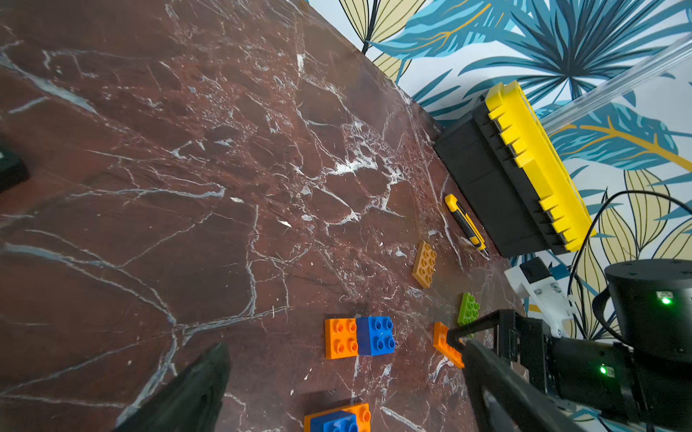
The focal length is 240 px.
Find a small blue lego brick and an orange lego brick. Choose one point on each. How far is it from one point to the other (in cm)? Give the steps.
Small blue lego brick: pixel (373, 332), depth ≈ 23.3 cm
Orange lego brick: pixel (340, 329), depth ≈ 23.1 cm
Offset in the image plane ≈ 3.2 cm
Depth offset = 23.3 - 23.1 = 0.2 cm
Straight-line distance = sqrt(offset in the image plane^2 + depth offset^2) = sqrt(3.2^2 + 0.2^2) = 3.2 cm
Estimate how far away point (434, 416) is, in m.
0.285
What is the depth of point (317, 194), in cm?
28.8
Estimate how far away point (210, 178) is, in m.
0.213
